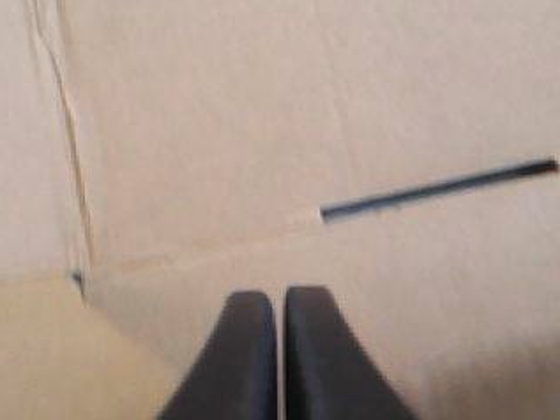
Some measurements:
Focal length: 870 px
I need the actual distance from the spot at pixel (504,214) to the spot at pixel (156,267), not the on-screen one. (Unit: centimeters) Leave out the unit.
8.9

Let me know whether the spot at pixel (156,267) is farther from the camera than 10 centimetres.
yep

depth of the spot at pixel (255,260)
(Unit: centimeters) Leave out the unit.
21.7

At what distance from the camera does the spot at pixel (461,2) appear (centimeters)? Leave out the unit.
23.4

How far from the camera would you say the spot at pixel (191,149) is (centimeters)? Leave out the unit.
22.0

Give the depth of the spot at pixel (504,214) relative to the camera. (Unit: centimeters) Leave out the unit.
22.4

How far would I have to move to get from the spot at pixel (191,149) to the spot at pixel (55,175) in a straight line (centimeters)? Leave out the unit.
3.4

